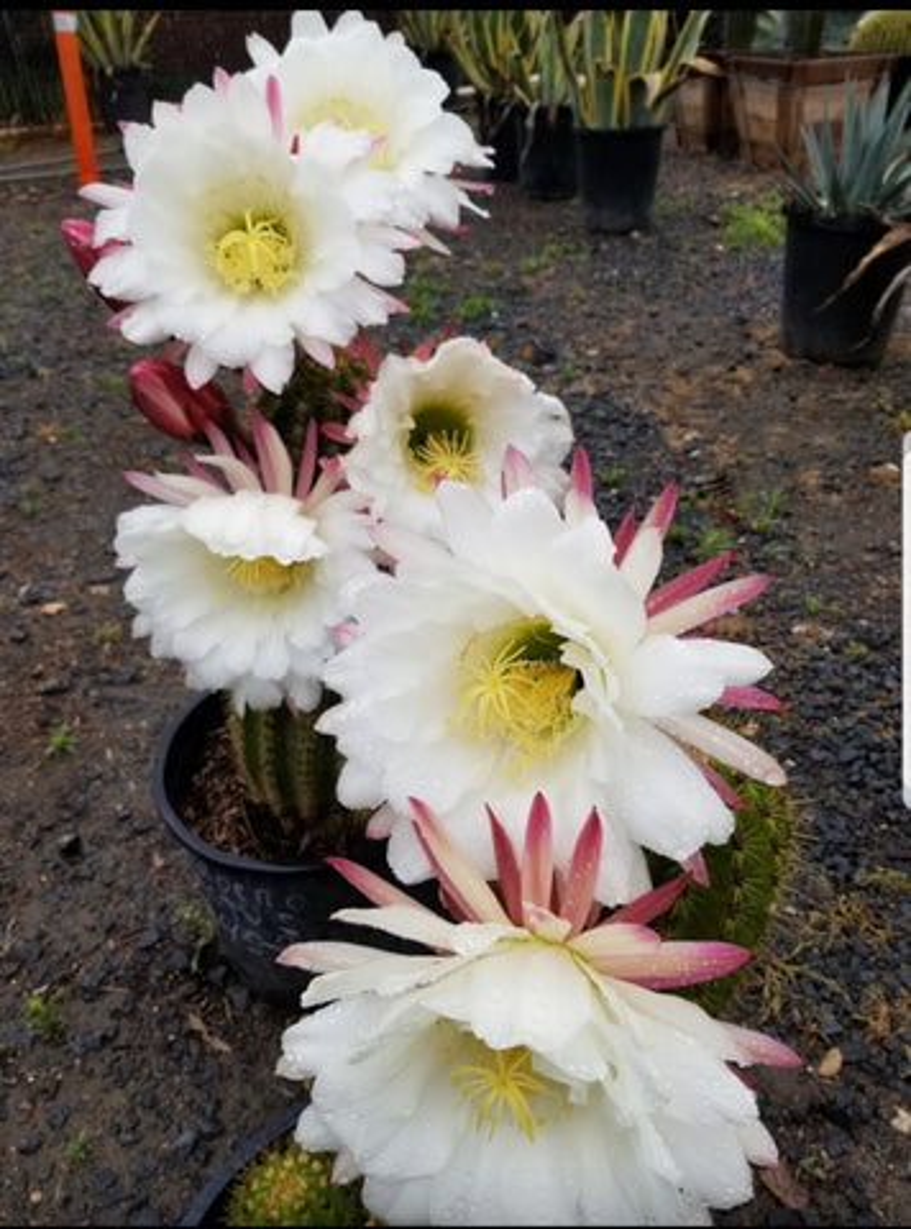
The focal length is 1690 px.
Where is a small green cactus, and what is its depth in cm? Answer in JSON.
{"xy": [735, 884], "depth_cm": 129.4}
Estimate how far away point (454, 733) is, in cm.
111.5
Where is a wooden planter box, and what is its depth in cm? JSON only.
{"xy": [794, 98], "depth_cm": 436.3}
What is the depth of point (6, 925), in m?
1.89
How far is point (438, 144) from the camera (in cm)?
132.8
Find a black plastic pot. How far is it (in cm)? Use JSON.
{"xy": [259, 884], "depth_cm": 158.3}
